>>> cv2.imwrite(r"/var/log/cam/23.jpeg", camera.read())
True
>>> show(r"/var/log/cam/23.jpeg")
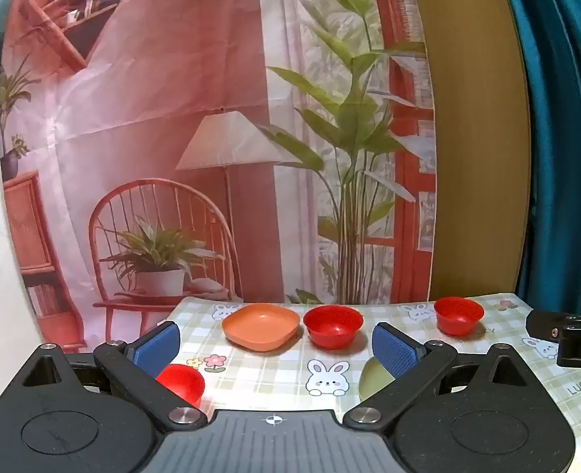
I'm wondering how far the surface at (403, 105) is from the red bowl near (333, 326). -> 53.6cm
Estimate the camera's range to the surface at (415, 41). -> 62.8cm
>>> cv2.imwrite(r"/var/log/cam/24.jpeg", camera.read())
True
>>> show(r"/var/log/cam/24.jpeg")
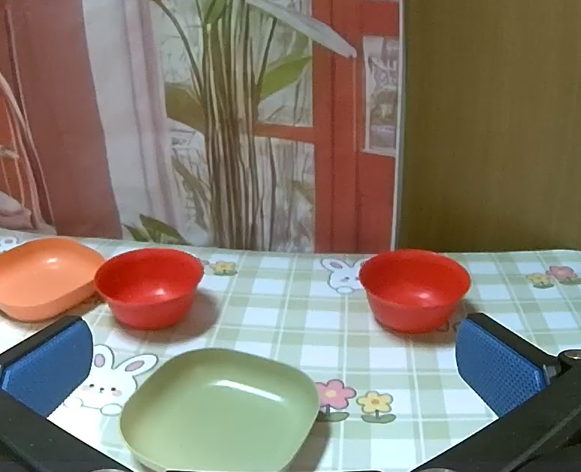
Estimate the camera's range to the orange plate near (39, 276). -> 65.8cm
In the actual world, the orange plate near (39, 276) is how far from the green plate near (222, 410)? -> 33.0cm
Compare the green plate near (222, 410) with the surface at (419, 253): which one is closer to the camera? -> The green plate near (222, 410)
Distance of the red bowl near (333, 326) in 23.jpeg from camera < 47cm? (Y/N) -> N
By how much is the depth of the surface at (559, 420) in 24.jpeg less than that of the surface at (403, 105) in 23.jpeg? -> 58.0cm
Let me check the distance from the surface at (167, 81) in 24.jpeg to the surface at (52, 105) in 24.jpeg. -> 17.2cm
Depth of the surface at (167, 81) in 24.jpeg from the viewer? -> 69.5cm
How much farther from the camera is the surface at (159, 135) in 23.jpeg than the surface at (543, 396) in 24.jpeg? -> 64.6cm
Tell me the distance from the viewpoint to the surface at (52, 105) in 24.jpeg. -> 71.2cm
